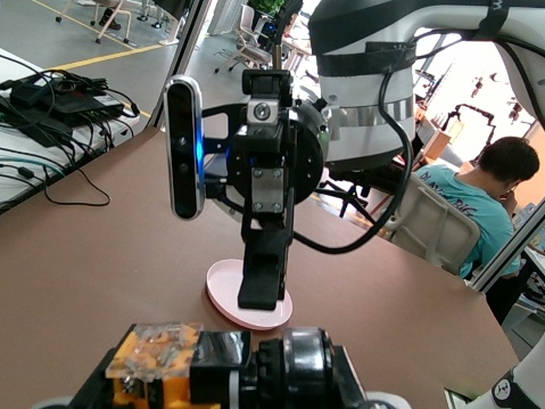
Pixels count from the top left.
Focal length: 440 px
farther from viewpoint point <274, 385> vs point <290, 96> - Point <290, 96>.
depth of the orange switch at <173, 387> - 0.119 m.
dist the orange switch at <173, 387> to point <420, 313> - 1.180 m.
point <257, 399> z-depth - 0.124 m.
